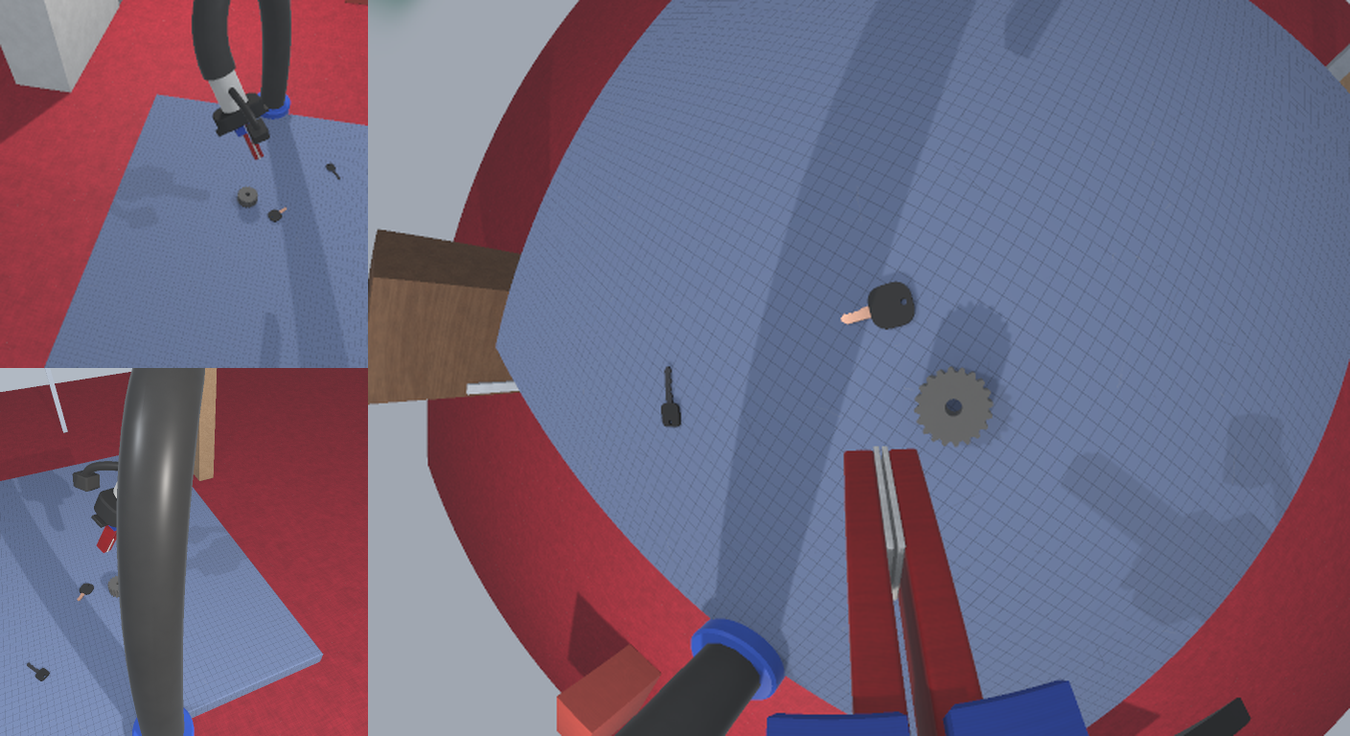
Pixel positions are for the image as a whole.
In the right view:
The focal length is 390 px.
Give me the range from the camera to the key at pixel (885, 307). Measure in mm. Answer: About 235 mm
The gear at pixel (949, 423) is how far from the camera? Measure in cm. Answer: About 21.0 cm
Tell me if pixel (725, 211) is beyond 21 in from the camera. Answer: No
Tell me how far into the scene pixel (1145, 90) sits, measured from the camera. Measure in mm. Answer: About 181 mm
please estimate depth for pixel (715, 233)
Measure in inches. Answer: About 10.7 in
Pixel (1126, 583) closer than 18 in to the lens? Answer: Yes
